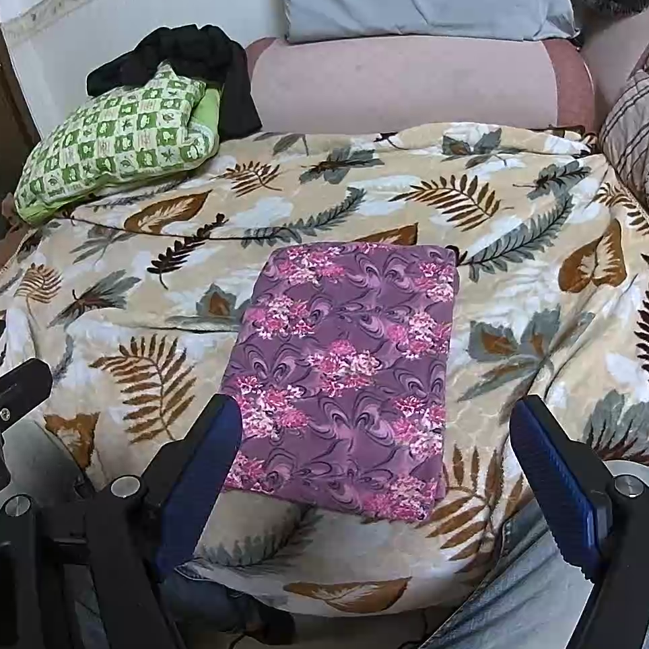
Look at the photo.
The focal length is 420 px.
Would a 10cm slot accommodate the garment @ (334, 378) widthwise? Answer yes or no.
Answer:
no
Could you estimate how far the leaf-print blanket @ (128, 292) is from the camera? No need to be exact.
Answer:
About 55cm from the camera.
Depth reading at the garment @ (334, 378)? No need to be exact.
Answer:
Roughly 39cm.
